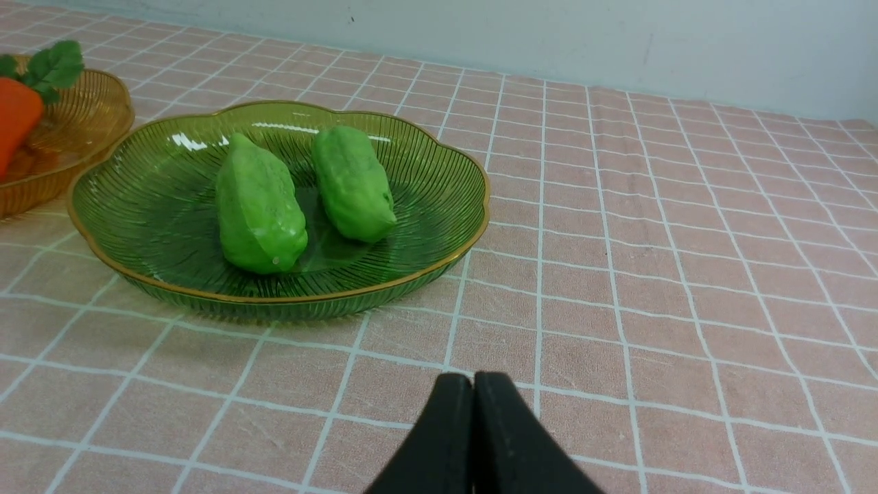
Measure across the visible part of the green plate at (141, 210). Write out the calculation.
Actual span ≈ 23.6 cm
Edges: (68, 210), (488, 210)
Span in the image = 488 - 68 = 420 px
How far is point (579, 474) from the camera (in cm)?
8.0
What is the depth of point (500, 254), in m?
0.421
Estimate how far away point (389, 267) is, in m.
0.392
